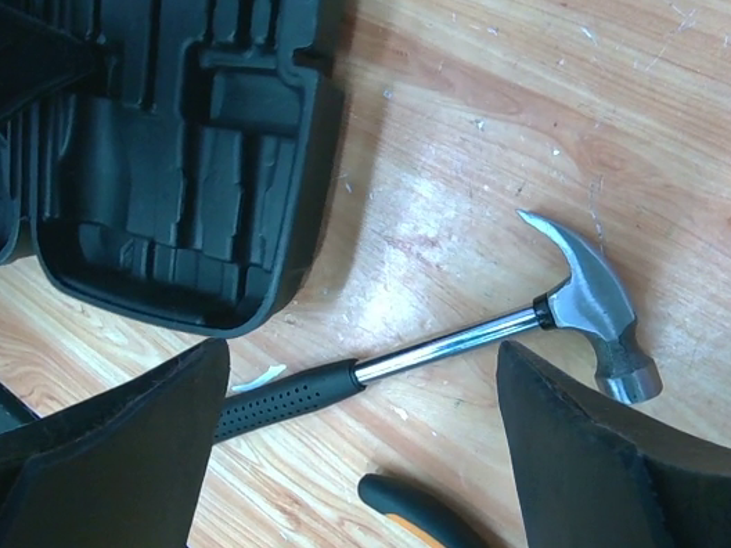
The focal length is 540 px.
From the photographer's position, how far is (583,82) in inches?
7.22

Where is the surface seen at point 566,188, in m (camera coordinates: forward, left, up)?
(0.189, -0.072, 0.030)

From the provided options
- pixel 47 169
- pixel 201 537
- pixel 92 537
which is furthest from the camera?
pixel 201 537

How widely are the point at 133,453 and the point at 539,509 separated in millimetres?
81

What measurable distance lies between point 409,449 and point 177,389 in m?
0.134

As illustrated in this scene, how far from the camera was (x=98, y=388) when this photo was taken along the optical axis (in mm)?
300

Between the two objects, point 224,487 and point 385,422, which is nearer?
point 385,422

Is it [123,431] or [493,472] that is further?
[493,472]

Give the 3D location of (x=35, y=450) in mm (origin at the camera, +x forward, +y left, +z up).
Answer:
(76, 47, -25)

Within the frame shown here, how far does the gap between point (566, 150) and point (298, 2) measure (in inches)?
4.35

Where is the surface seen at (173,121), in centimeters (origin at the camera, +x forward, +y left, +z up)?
(22.7, 8.0, 6.4)

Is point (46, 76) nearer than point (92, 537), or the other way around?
point (92, 537)

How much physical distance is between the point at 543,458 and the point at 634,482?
0.132 feet

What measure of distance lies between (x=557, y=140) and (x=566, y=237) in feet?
0.120

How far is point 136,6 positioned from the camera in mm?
226

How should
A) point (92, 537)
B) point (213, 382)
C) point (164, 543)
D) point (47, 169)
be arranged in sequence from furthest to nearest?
point (47, 169), point (213, 382), point (164, 543), point (92, 537)

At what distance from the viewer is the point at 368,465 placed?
0.234 meters

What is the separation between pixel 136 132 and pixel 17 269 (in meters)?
0.143

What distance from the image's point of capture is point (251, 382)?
0.256m

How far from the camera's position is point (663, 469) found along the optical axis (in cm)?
6.3

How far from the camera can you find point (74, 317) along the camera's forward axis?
0.990 ft

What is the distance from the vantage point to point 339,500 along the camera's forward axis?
9.54 inches

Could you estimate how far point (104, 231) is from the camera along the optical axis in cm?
25.7
